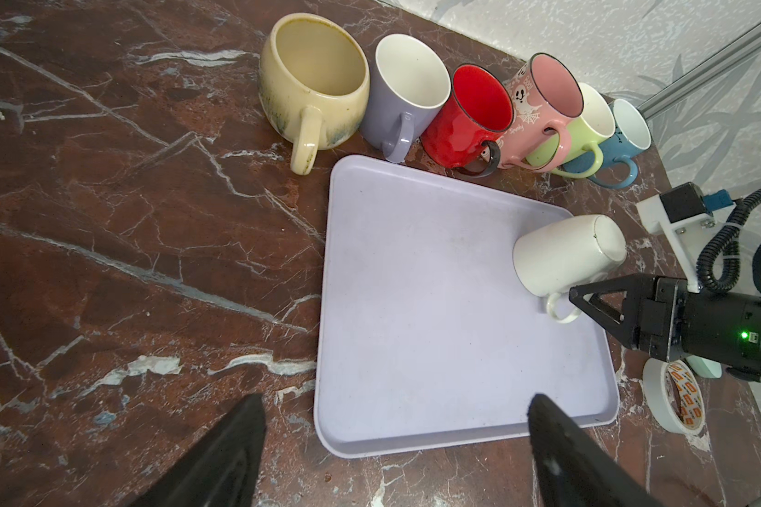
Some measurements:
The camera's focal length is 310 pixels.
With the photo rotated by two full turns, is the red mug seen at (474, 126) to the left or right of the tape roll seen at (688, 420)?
Left

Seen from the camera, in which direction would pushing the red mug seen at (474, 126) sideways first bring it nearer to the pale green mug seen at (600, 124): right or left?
Right

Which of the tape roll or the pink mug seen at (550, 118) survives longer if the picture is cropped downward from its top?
The tape roll

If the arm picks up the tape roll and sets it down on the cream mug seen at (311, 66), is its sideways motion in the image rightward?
No

